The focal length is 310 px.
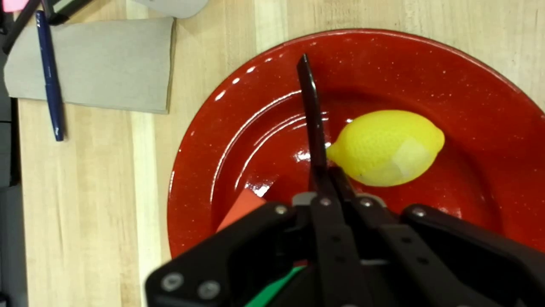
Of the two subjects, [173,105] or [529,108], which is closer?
[529,108]

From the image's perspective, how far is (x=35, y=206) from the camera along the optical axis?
349mm

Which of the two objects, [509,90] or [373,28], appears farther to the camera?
[373,28]

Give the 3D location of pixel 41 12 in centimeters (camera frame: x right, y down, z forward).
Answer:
(-24.4, -14.9, 32.9)

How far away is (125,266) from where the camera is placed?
0.296 metres

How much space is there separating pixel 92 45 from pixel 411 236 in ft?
1.097

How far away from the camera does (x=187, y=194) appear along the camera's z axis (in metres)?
0.240

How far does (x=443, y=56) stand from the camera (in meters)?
0.179

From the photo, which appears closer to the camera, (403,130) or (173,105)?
(403,130)

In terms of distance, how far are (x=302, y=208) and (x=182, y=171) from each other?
0.448ft

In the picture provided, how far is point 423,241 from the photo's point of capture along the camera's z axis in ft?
0.312

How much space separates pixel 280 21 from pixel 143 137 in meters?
0.160

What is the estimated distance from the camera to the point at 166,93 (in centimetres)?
27.3

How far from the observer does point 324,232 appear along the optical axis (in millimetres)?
99

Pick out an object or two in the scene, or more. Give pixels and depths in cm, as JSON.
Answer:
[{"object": "red plate", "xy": [199, 128], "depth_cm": 23.2}, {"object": "dark utensil", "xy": [311, 102], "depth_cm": 17.6}]

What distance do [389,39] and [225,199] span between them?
0.521 ft

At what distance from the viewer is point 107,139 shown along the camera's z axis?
30.6cm

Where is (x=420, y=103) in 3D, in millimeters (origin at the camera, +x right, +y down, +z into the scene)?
(91, -31, 192)
